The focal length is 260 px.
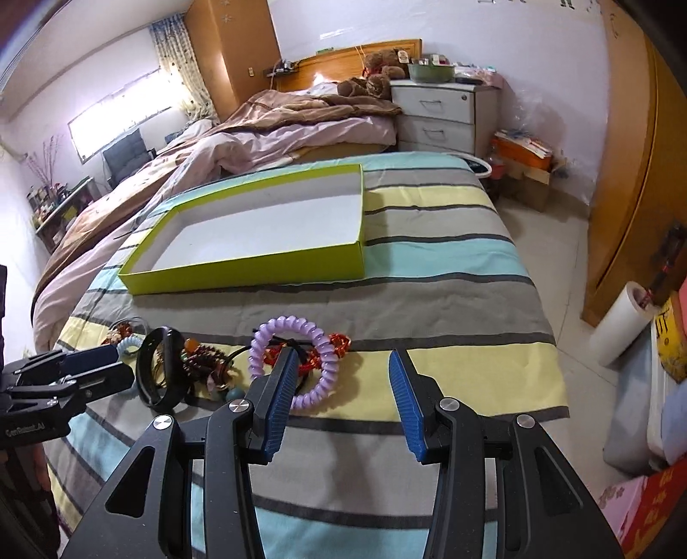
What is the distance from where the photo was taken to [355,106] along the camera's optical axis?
96.5cm

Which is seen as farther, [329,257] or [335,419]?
[329,257]

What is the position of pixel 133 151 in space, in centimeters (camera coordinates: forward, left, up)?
(169.2, 200.5, 132.7)

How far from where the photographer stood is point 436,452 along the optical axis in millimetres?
63

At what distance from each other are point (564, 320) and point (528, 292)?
77.4 cm

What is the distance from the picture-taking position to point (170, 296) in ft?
0.745

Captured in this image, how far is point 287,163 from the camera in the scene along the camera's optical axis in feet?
2.746

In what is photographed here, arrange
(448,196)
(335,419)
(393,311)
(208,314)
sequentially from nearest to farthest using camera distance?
(335,419), (393,311), (208,314), (448,196)

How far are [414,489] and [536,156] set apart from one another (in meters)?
1.331

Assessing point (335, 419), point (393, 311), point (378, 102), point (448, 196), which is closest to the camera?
point (335, 419)

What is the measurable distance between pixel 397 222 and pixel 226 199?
226 millimetres

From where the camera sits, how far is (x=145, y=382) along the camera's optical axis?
15.0cm

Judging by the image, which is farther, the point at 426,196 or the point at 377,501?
the point at 426,196

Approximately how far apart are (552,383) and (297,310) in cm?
17.8

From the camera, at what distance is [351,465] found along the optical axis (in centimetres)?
11.1

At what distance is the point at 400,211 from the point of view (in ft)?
0.815

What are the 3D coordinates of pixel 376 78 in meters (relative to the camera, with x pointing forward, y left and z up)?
(0.903, -0.157, 0.940)

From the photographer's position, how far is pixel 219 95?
6.041ft

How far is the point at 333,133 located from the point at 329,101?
0.400 meters

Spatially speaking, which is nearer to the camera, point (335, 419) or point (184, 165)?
point (335, 419)

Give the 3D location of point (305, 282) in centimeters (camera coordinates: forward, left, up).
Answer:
(20.3, 2.8, 0.5)

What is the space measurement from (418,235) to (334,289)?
0.290 feet

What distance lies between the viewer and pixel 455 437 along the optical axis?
0.201ft
